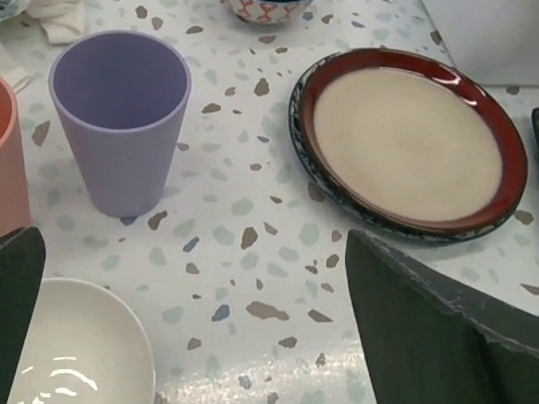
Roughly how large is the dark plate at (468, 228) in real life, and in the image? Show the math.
Actual size ≈ 20.8 cm
Edge pixels: (289, 103), (524, 185)
Size in the image = sqrt((524 - 289)^2 + (185 - 103)^2) = 249 px
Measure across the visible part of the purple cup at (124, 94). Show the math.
Actual size ≈ 12.7 cm
Edge pixels: (102, 32), (161, 194)
Size in the image = sqrt((161 - 102)^2 + (194 - 32)^2) = 172 px
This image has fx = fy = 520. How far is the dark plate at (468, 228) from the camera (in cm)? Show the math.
Distance = focal length * actual size / size in the image = 520 * 20.8 / 249 = 43.4 cm
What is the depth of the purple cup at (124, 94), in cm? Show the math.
Distance = focal length * actual size / size in the image = 520 * 12.7 / 172 = 38.4 cm
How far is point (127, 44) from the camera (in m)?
0.347
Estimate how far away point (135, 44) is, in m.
0.347
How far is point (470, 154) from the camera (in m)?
0.460
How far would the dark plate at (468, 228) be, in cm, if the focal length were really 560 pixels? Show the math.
Distance = focal length * actual size / size in the image = 560 * 20.8 / 249 = 46.8 cm
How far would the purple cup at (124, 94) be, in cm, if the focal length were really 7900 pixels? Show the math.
Distance = focal length * actual size / size in the image = 7900 * 12.7 / 172 = 583.3 cm
